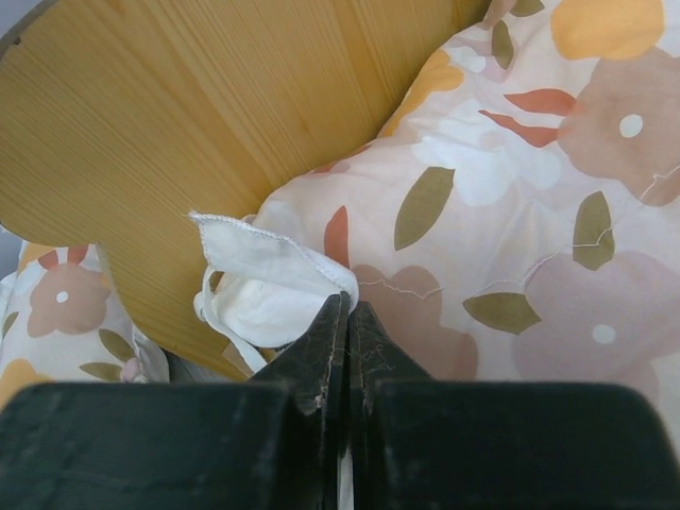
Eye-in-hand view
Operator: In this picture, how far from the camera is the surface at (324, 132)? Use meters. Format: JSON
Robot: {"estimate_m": 0.248}
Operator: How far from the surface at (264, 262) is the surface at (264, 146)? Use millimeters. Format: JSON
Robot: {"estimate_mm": 86}
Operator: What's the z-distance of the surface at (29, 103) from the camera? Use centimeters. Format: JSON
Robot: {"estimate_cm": 14.6}
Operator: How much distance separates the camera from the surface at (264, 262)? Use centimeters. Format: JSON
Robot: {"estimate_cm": 15.7}
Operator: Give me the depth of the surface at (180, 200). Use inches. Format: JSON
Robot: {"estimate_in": 7.8}
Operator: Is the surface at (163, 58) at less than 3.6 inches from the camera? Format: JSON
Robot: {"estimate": false}
